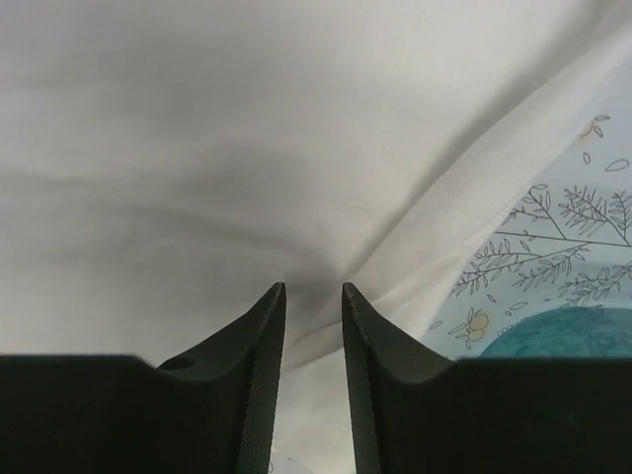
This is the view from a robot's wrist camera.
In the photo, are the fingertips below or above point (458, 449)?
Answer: The fingertips appear above point (458, 449) in the photo.
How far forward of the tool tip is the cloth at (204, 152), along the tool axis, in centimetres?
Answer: Estimated 2.4 centimetres.
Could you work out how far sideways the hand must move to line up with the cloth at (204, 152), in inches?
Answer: It's 1.4 inches left.
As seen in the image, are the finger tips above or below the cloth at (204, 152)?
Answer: In the image, the finger tips are below the cloth at (204, 152).
